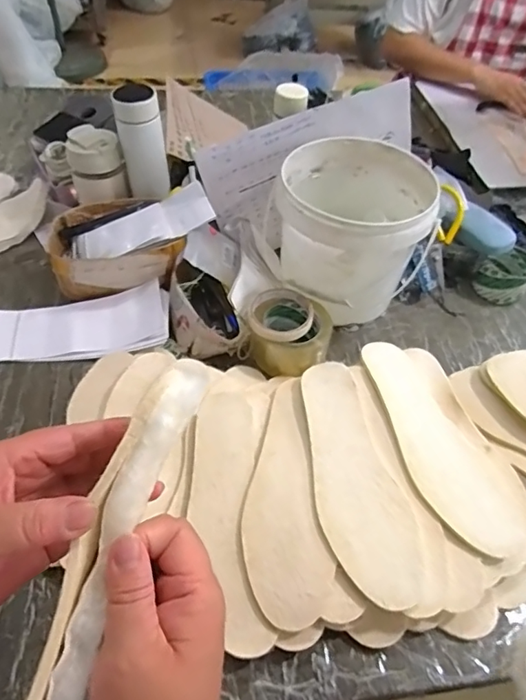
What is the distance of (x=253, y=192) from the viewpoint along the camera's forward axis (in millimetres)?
772

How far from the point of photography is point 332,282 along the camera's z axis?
696mm

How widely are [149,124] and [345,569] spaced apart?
2.100 ft

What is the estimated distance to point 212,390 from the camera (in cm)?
62.0

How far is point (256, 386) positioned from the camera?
64.4cm

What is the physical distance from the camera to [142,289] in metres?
0.750

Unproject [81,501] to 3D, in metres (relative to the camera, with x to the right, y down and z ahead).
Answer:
(-0.089, 0.075, 0.250)

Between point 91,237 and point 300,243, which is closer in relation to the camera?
point 300,243

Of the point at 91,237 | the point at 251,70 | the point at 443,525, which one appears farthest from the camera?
the point at 251,70

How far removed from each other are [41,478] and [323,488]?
0.317 m

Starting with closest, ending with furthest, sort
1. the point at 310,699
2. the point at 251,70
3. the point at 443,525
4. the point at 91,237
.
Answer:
the point at 310,699
the point at 443,525
the point at 91,237
the point at 251,70

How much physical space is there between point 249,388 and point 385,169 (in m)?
0.396

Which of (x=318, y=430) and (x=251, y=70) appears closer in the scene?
(x=318, y=430)

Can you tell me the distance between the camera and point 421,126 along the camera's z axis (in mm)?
1134

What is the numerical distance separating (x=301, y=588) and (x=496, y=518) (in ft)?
0.720

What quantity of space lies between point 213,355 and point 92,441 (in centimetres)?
41.0

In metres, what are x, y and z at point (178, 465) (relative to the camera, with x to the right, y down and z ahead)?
(-0.094, 0.129, 0.565)

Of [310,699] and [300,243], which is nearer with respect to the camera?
[310,699]

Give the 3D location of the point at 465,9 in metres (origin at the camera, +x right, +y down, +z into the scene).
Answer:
(0.448, -0.754, 1.126)

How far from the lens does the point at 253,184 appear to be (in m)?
0.765

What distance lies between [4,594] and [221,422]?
1.092ft

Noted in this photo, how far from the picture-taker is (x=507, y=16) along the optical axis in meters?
1.114

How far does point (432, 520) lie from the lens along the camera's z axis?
0.521m
